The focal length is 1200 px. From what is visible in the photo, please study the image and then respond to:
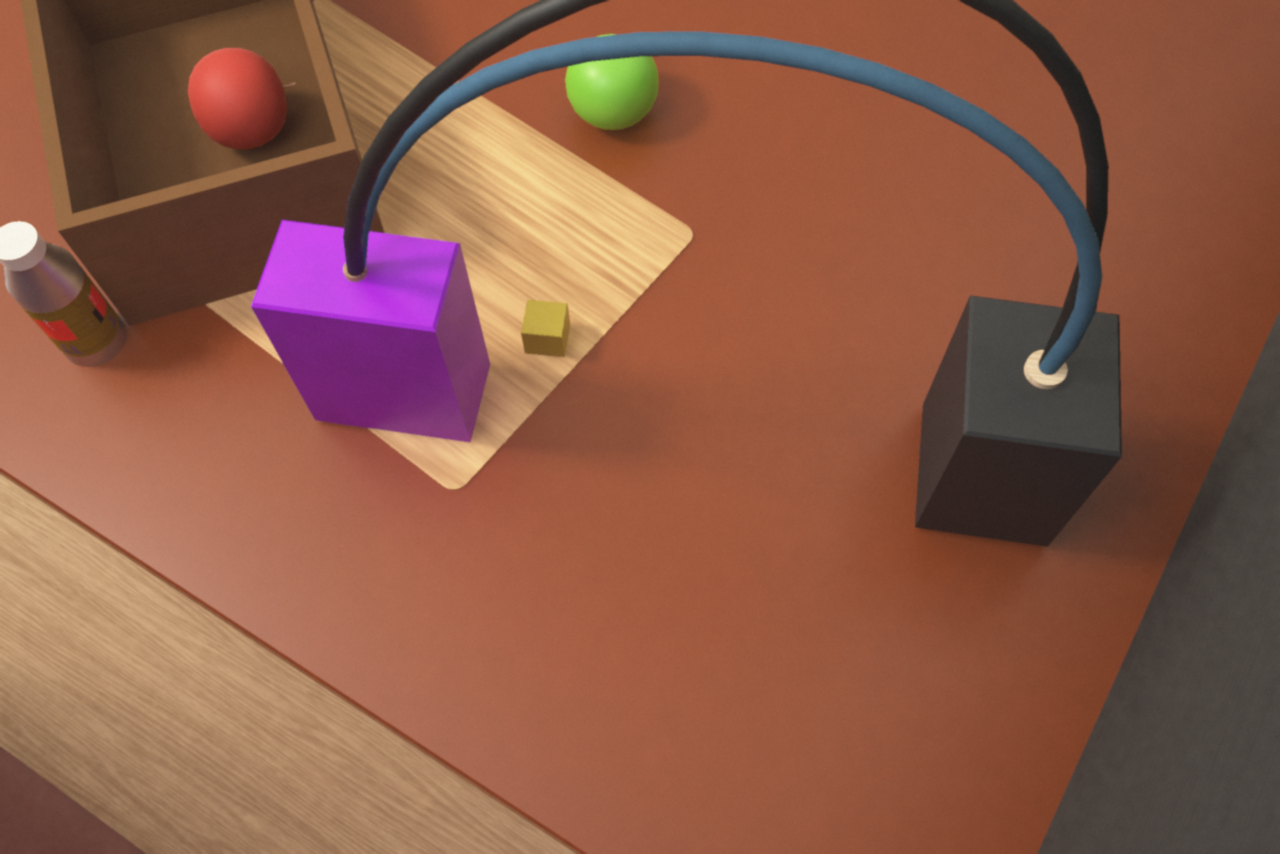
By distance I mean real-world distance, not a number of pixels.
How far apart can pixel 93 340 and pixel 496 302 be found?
0.945 ft

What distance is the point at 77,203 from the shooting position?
31.96 inches

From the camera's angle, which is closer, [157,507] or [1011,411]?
[1011,411]

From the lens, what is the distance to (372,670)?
0.78 m

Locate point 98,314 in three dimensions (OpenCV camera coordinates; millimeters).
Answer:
(-383, -80, 846)

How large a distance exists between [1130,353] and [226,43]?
2.530 feet

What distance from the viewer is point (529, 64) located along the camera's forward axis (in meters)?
0.59

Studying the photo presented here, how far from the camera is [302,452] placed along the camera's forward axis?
84.5cm

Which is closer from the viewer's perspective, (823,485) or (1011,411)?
(1011,411)

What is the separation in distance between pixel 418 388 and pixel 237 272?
203 mm

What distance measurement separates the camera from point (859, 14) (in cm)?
102.5

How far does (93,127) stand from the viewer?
3.052 feet

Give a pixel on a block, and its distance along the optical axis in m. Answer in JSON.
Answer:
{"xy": [545, 328], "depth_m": 0.852}

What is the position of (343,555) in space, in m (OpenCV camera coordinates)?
(-0.201, 0.087, 0.811)

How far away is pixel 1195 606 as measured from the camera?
0.67 meters

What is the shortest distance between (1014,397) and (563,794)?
0.36m

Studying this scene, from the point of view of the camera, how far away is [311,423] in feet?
2.81

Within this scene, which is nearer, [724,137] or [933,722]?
[933,722]
